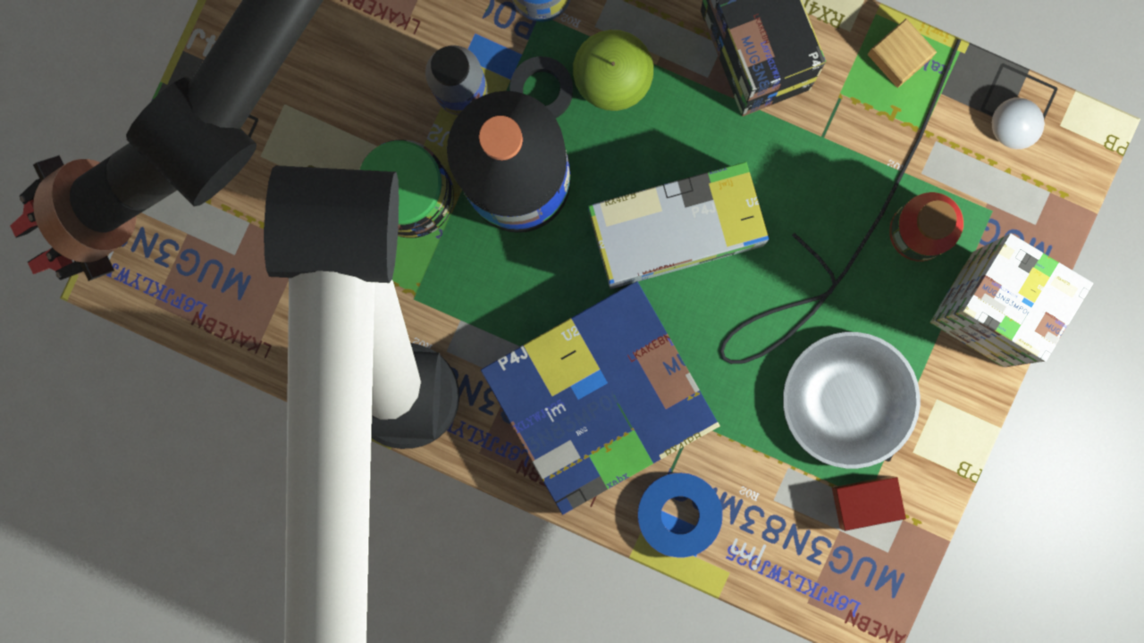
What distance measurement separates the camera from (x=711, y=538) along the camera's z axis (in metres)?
2.028

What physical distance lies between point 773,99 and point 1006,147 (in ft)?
0.671

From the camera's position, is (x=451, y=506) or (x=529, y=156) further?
(x=451, y=506)

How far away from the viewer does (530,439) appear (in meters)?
2.001

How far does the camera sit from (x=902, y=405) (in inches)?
80.13

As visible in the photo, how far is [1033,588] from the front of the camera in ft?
8.722

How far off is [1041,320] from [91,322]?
1219 millimetres

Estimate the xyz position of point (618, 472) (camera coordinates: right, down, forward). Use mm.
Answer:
(38, 124, 1998)

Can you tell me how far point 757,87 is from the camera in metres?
1.899

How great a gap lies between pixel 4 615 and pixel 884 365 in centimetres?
112.4

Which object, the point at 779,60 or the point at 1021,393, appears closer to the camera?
the point at 779,60

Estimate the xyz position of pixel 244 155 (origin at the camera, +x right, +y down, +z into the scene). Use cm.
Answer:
(-22.1, -11.2, 165.7)

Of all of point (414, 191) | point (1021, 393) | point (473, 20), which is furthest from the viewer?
point (1021, 393)

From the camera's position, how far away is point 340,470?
1503mm

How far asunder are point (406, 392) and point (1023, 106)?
22.82 inches

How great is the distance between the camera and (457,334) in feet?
6.753

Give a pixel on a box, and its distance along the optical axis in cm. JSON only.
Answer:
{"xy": [600, 397], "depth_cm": 200.1}

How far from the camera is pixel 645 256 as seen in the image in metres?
1.981
